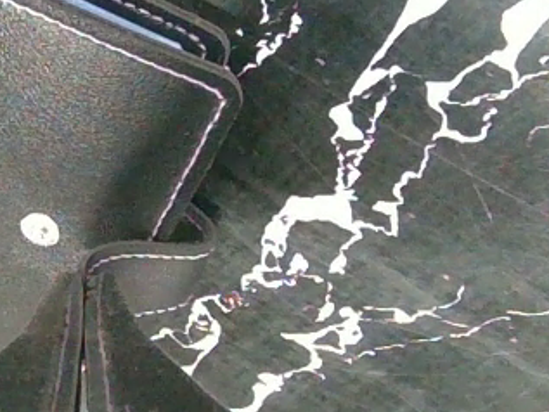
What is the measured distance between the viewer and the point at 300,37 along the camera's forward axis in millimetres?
139

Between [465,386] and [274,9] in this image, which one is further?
[465,386]

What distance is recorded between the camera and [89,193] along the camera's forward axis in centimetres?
14.5

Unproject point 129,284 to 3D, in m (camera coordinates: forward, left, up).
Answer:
(0.160, 0.031, -0.017)

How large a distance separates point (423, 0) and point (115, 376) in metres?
0.081

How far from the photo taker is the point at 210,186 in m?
0.163

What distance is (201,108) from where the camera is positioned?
0.431 feet

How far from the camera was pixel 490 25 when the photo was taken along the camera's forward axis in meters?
0.132

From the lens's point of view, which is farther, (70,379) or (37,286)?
(37,286)

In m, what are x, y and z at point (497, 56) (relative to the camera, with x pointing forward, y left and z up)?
(0.135, -0.036, 0.025)

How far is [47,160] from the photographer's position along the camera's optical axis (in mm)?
141

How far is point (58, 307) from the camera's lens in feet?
0.379

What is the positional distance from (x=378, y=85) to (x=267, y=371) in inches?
3.31

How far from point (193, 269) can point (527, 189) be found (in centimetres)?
6.4

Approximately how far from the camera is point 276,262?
0.171 m

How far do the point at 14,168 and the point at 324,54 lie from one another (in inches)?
2.49

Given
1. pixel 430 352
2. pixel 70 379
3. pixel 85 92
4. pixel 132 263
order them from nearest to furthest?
pixel 70 379
pixel 85 92
pixel 132 263
pixel 430 352

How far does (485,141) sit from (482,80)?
0.012 m

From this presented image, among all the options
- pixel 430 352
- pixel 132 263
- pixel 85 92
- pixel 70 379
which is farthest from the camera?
pixel 430 352

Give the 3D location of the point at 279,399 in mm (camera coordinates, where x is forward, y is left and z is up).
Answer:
(199, 0, -49)

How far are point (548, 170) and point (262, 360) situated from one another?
0.082 metres

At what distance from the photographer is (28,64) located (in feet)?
0.426

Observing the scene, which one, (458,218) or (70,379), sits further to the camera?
(458,218)
